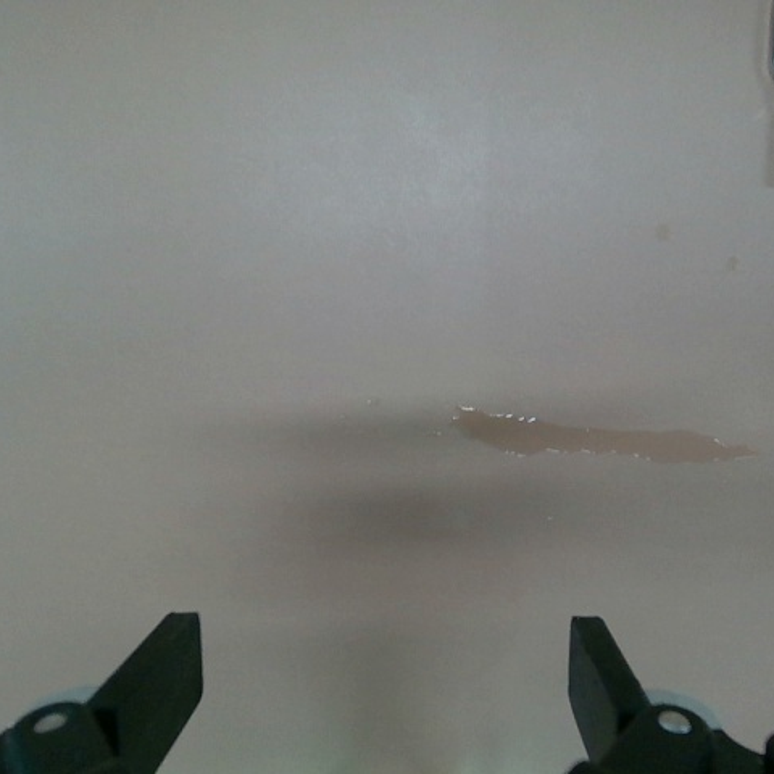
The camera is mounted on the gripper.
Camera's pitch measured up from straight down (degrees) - 11°
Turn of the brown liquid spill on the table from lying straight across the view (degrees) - 5°
